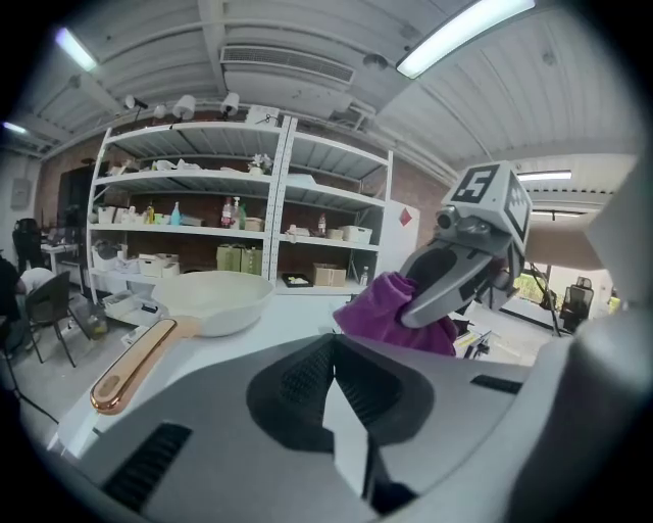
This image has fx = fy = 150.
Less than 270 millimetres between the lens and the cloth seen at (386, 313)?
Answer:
Yes
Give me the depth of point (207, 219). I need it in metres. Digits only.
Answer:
1.436
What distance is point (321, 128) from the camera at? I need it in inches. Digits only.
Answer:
66.6
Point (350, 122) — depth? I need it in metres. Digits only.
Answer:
1.667
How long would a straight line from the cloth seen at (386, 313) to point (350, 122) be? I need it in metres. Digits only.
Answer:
2.484
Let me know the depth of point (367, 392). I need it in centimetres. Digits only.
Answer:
7.0
